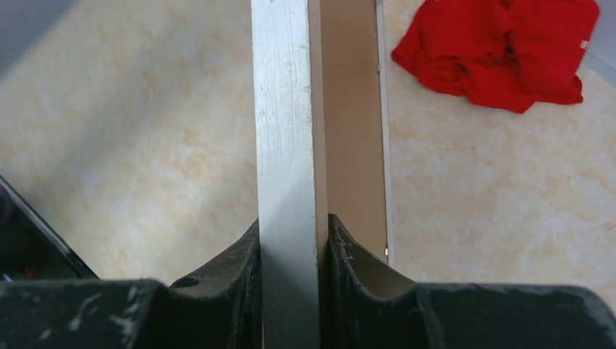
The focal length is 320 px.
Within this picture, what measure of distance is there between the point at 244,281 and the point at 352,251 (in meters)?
0.037

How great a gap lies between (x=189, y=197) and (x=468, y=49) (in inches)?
17.21

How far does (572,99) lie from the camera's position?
0.438 meters

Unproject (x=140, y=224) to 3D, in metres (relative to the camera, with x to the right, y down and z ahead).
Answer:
(-0.251, 0.071, 0.467)

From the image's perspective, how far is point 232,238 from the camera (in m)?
0.454

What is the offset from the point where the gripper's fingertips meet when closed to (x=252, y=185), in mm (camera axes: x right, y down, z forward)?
(-79, -8, 316)

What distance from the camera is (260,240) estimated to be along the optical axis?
108 mm

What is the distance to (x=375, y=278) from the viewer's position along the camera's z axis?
0.252 feet

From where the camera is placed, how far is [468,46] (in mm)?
403

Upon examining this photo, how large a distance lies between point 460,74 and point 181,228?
1.498 ft

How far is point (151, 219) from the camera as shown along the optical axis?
467mm

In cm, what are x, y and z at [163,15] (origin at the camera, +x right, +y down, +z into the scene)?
(-24.4, -27.0, 52.2)

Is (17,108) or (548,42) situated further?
(17,108)

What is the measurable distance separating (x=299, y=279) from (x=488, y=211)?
41.8cm

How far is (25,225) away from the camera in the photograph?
0.472 meters

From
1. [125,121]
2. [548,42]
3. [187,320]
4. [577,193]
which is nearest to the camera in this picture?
[187,320]

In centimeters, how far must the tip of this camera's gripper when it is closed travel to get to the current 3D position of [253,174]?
32.9

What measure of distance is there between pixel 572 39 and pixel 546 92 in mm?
67

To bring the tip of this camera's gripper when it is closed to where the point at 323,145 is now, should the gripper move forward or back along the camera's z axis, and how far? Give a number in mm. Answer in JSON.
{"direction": "back", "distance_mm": 37}

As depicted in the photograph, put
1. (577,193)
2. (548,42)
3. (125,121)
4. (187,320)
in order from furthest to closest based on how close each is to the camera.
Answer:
(125,121)
(577,193)
(548,42)
(187,320)

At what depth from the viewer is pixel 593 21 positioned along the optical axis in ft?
1.270

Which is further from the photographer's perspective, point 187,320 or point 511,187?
point 511,187

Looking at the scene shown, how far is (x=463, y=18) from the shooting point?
0.396 metres

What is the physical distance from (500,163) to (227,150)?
0.398 meters

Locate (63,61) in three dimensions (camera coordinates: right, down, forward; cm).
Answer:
(-41.1, -19.3, 52.0)

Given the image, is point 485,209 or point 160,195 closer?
point 485,209

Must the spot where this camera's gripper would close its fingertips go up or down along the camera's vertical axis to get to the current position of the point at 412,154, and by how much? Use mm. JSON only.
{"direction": "up", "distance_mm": 53}
